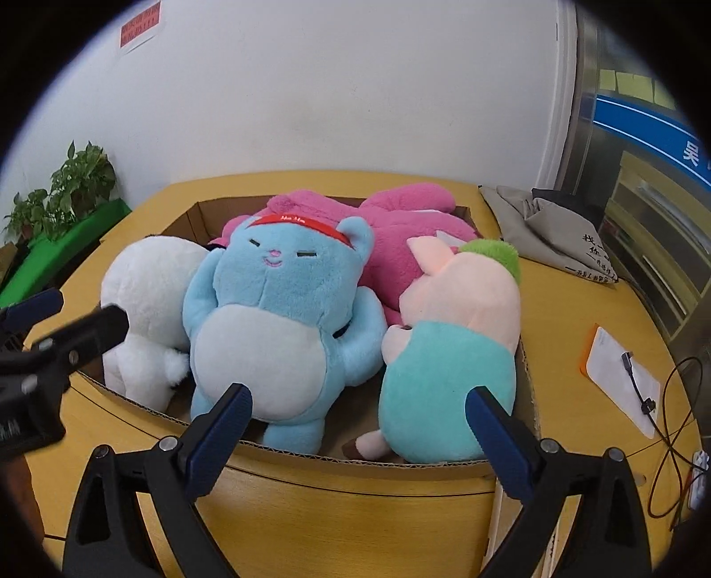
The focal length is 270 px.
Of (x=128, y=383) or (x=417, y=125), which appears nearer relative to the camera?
(x=128, y=383)

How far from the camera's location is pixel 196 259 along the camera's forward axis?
23.6 centimetres

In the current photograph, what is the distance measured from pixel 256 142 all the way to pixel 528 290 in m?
0.830

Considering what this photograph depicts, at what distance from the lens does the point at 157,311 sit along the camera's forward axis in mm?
200

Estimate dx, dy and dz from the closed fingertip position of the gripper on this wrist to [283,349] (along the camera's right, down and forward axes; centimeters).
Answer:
(-4.9, -0.8, 4.8)

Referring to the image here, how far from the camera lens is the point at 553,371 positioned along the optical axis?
27.0cm

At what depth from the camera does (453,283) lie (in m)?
0.190

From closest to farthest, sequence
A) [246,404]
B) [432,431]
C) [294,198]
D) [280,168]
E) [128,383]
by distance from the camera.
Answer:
[246,404]
[432,431]
[128,383]
[294,198]
[280,168]

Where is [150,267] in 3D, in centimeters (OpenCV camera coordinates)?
(-19.2, -3.6, 20.3)

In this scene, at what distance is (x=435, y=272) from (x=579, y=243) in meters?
0.491

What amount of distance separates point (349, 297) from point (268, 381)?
0.087 metres

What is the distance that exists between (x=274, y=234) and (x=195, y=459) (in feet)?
0.535

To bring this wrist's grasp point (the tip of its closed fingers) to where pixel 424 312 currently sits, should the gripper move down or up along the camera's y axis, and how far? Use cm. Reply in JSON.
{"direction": "up", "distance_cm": 3.2}

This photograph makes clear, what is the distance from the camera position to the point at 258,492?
0.608 ft

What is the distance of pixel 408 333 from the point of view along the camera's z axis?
195 mm

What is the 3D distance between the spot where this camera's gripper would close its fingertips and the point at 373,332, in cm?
10.0

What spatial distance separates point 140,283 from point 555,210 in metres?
0.762

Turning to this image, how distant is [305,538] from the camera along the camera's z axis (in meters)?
0.160

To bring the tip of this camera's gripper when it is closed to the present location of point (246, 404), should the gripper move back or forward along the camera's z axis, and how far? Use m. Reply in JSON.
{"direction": "back", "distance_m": 0.023}

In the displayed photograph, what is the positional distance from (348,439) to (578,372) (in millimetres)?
303

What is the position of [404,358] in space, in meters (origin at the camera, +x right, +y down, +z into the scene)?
(0.033, 0.035, 0.181)

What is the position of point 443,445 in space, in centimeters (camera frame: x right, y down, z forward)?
(5.3, 8.3, 14.4)

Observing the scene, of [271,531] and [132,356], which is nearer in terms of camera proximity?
[271,531]

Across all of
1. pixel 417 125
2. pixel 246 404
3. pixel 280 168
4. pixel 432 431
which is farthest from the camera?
pixel 280 168

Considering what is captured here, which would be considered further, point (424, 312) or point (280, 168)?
point (280, 168)

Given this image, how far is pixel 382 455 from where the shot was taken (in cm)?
19.0

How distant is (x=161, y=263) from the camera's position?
20.9cm
